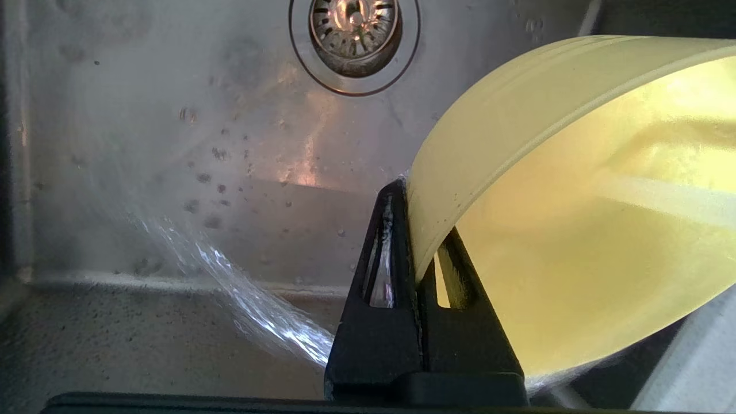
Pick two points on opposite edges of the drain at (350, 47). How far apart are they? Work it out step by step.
Physical span ≈ 11.7 cm
Opposite edges: (294, 47), (415, 47)
Span in pixels = 415 - 294 = 121 px
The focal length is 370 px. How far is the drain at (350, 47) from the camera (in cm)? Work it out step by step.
Depth = focal length * physical span / span in pixels = 370 * 11.7 / 121 = 35.8 cm
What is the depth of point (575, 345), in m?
0.159
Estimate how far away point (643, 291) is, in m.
0.159
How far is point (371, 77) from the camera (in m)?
0.360
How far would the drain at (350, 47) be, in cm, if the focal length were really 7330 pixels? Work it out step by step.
Depth = focal length * physical span / span in pixels = 7330 * 11.7 / 121 = 708.8 cm
